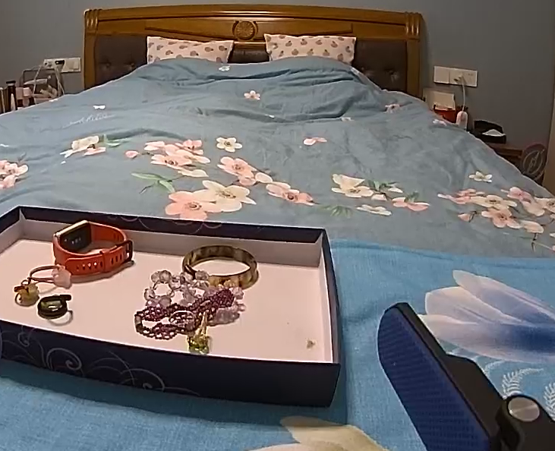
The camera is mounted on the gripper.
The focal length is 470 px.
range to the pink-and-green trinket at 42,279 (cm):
33.8
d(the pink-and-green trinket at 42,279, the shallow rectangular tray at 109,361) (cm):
13.9
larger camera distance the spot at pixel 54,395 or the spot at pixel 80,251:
spot at pixel 80,251
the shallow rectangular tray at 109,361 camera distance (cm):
24.2
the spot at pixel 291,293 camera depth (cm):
36.5
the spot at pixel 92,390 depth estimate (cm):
24.1
